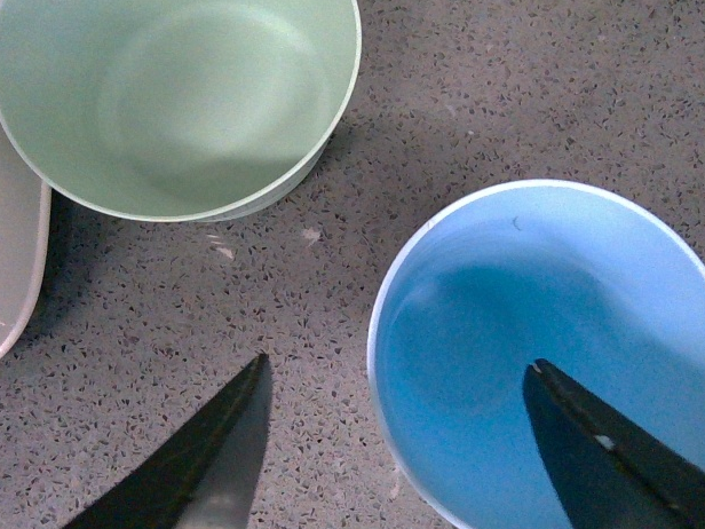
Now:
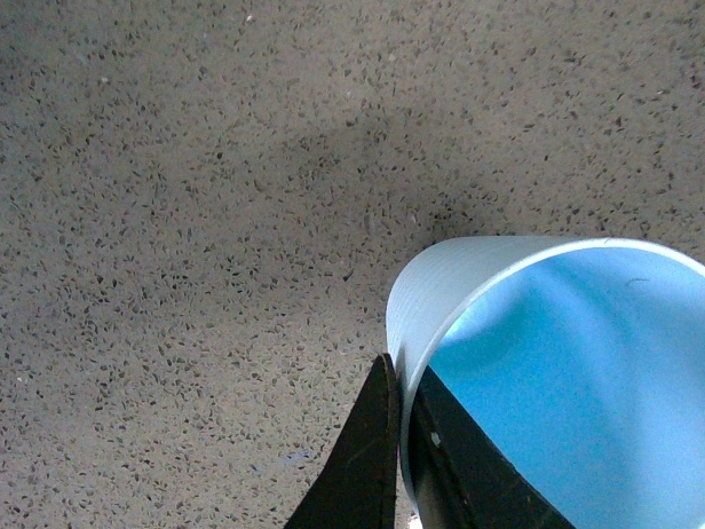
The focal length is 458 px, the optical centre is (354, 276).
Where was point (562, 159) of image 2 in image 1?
out of view
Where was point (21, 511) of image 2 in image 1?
out of view
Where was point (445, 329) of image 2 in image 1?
moved
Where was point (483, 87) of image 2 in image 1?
out of view
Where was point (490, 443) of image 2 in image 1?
on the gripper
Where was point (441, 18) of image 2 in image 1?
out of view
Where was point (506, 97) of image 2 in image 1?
out of view
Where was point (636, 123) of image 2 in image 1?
out of view
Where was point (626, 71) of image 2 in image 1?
out of view
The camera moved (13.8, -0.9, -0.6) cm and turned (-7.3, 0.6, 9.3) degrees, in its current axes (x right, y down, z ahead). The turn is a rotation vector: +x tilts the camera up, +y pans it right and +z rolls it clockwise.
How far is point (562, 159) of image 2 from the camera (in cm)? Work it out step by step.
In image 1: out of view, so can't triangulate
Estimated depth ≈ 18.6 cm
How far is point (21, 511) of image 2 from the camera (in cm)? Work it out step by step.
In image 1: out of view, so can't triangulate
Estimated depth ≈ 18.4 cm
